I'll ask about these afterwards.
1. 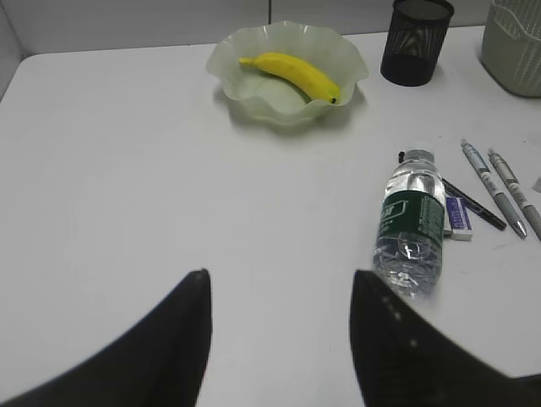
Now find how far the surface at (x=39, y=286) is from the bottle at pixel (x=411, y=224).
roughly 34.7 cm
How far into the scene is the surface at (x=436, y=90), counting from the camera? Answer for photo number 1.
roughly 60.7 cm
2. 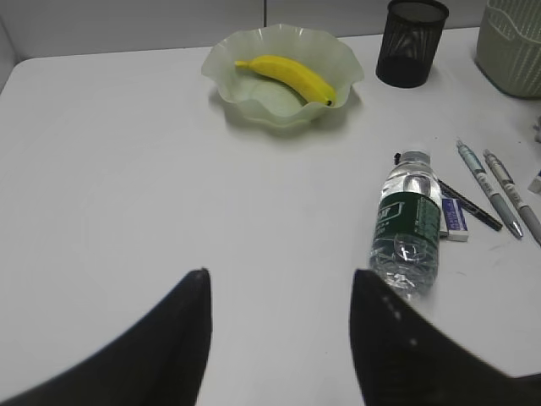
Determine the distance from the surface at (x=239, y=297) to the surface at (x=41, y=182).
roughly 27.5 cm
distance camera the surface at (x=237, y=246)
roughly 42.4 cm
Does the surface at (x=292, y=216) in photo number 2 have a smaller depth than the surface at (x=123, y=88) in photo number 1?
yes
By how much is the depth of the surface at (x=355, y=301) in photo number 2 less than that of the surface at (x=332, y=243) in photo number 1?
31.7 cm
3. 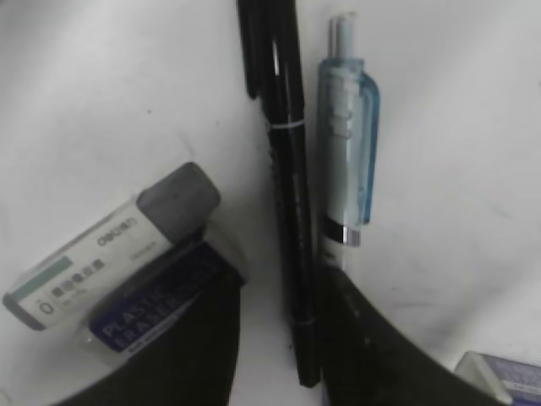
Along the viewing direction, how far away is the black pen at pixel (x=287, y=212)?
roughly 11.4 cm
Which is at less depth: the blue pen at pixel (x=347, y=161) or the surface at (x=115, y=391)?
the surface at (x=115, y=391)
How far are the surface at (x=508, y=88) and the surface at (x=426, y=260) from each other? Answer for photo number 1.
roughly 37.8 cm
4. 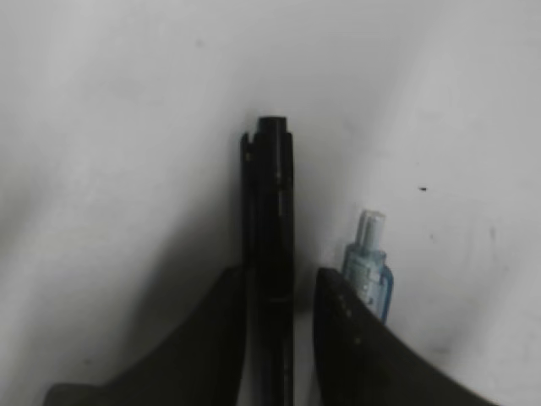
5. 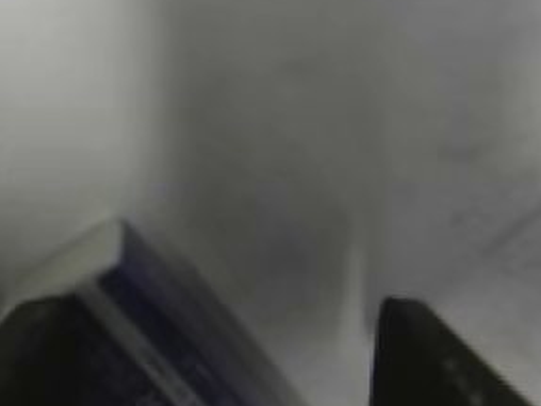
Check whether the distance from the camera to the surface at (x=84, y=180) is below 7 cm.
no
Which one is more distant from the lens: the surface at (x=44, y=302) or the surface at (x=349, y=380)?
the surface at (x=349, y=380)
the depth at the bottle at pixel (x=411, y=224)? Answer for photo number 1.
roughly 37.4 cm
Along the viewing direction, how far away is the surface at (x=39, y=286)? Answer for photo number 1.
roughly 39.1 cm
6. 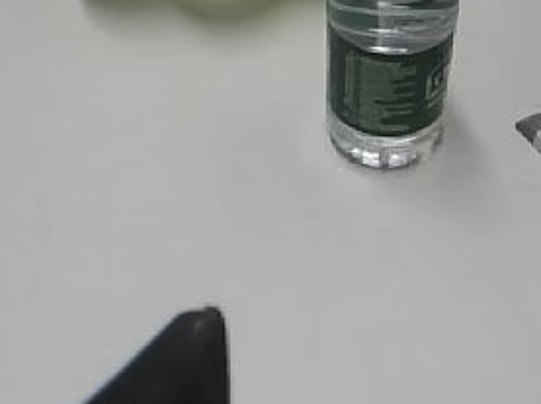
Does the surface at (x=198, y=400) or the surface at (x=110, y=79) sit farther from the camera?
the surface at (x=110, y=79)
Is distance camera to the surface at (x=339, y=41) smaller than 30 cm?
no
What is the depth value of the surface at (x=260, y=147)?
roughly 47.7 cm
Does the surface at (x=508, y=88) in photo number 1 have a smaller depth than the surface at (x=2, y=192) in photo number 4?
no
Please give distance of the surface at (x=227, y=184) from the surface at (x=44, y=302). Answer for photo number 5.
roughly 2.8 cm
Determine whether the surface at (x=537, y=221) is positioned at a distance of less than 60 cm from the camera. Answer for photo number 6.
yes
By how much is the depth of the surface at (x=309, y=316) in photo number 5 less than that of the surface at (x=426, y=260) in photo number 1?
22.5 cm
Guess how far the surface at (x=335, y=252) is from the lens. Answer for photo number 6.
roughly 43.6 cm
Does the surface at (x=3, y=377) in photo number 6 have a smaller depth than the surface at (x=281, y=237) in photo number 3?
no
